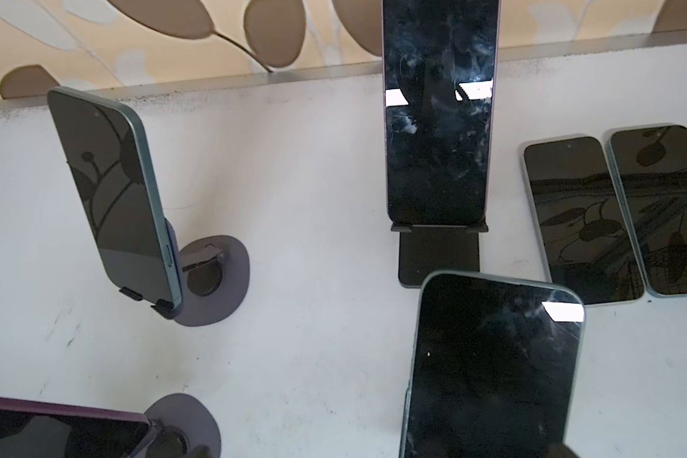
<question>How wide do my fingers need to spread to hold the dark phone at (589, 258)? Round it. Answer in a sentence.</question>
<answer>A grasp on the dark phone at (589, 258) requires a jaw opening of about 0.07 m.</answer>
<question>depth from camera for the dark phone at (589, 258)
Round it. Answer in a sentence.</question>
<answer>Seen from the camera, the dark phone at (589, 258) lies at a depth of 0.32 m.</answer>
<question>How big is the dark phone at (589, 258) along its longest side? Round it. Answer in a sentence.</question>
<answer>The actual length of the dark phone at (589, 258) is close to 0.14 m.</answer>
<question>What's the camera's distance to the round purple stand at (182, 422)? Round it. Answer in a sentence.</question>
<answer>By my estimate, the round purple stand at (182, 422) is 0.32 m from the camera.</answer>
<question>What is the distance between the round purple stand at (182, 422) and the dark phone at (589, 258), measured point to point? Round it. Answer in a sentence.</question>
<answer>The direct distance between the round purple stand at (182, 422) and the dark phone at (589, 258) works out to 0.36 m.</answer>
